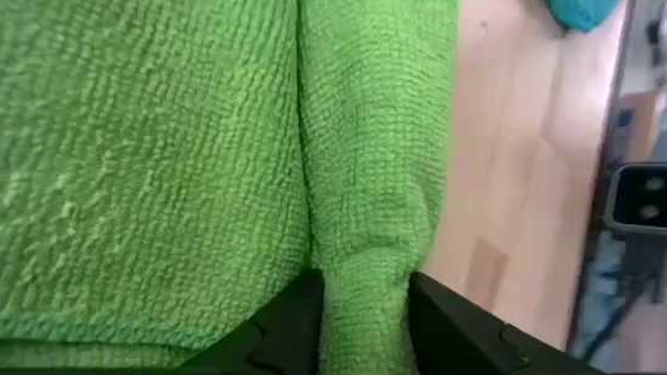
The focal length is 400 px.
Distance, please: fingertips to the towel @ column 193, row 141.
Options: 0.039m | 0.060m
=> 0.060m
